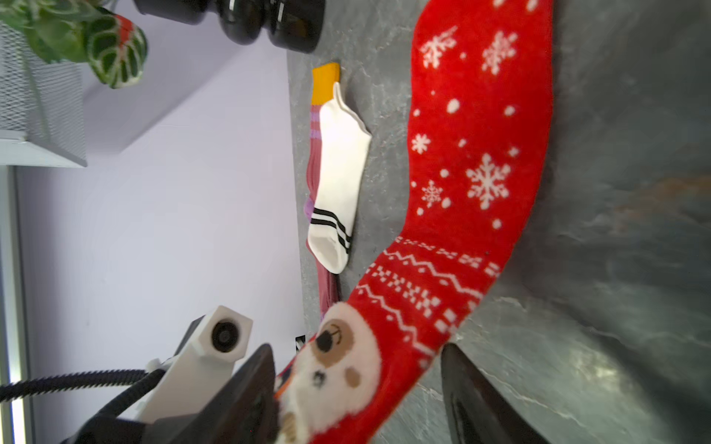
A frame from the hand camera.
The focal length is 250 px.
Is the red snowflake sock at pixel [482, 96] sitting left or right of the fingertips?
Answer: right
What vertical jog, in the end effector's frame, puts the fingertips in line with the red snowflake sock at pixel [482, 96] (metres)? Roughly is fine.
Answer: up: 0.08
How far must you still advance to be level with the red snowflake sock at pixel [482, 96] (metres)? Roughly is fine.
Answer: 0.06
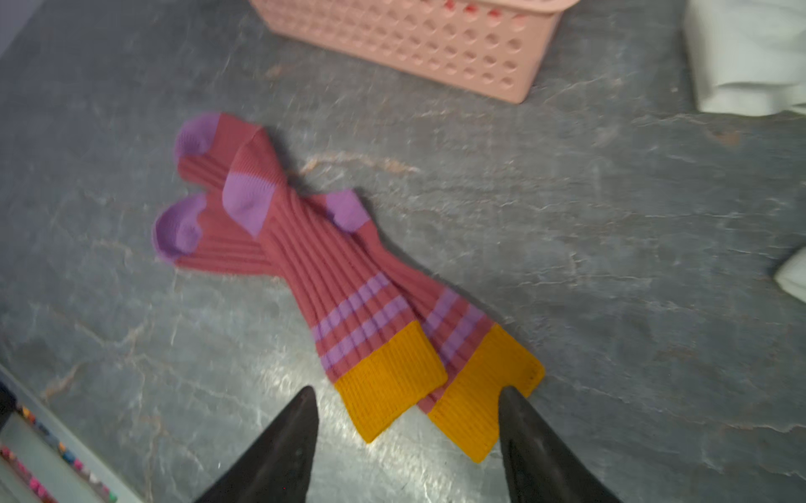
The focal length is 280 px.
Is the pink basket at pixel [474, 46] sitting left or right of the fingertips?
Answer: right
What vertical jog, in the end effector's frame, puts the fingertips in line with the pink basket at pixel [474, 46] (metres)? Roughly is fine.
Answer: up: 0.11
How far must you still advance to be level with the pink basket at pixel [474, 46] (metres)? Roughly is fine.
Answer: 0.17
